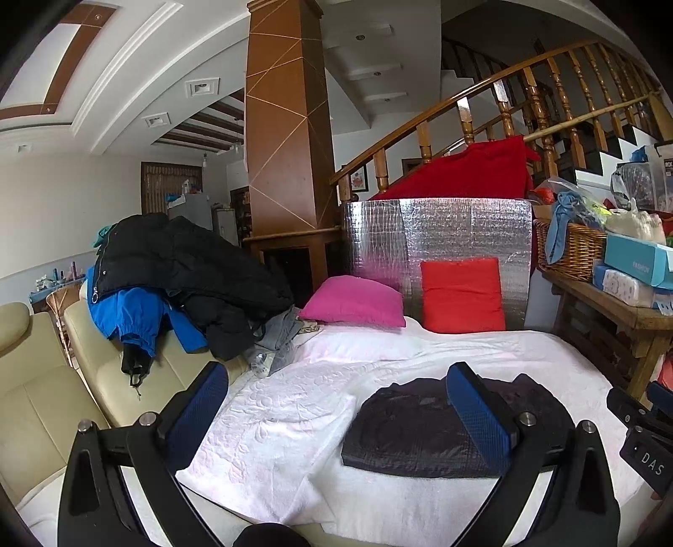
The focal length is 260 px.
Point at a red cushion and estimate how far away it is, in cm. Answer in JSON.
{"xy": [461, 291], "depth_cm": 108.3}
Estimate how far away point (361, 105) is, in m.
3.313
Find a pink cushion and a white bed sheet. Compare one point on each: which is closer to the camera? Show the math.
Pink cushion: at (349, 298), depth ≈ 96.3 cm
White bed sheet: at (267, 460), depth ≈ 46.0 cm
Comparison: 46.0 < 96.3
Closer to the camera: white bed sheet
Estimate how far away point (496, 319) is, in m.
0.972
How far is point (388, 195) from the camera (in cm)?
122.4
